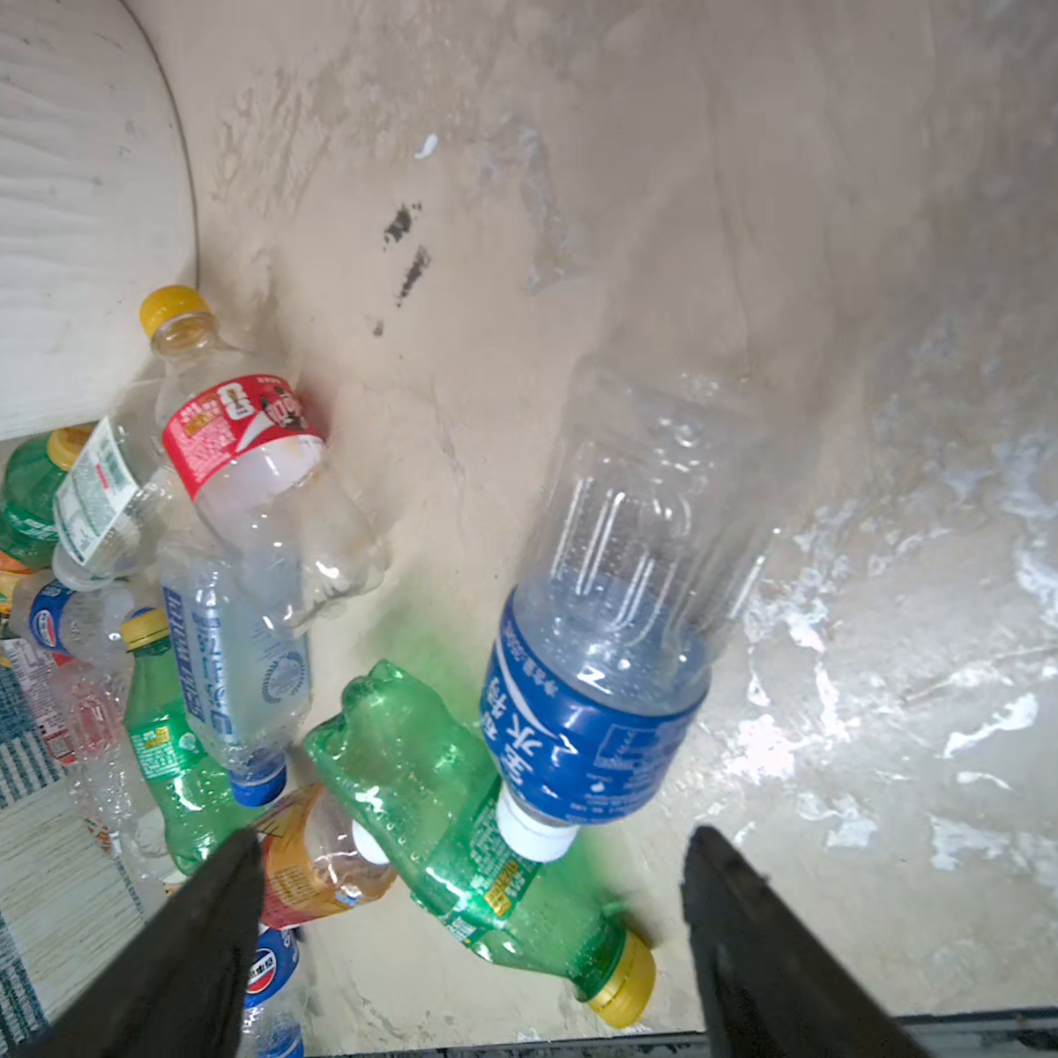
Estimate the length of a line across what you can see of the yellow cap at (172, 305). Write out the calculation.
Physical size ≈ 2.8 cm
Edges: (140, 320), (198, 293)
Size in pixels = √((198 − 140)² + (320 − 293)²) = 64 px
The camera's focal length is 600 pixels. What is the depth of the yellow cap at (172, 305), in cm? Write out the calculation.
Distance from the camera = focal length × physical size / size in pixels = 600 × 2.8 / 64 = 26.2 cm
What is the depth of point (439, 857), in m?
0.221
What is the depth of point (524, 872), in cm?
21.8
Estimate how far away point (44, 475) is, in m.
0.392
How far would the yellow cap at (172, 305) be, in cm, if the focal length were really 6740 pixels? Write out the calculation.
Distance from the camera = focal length × physical size / size in pixels = 6740 × 2.8 / 64 = 294.9 cm
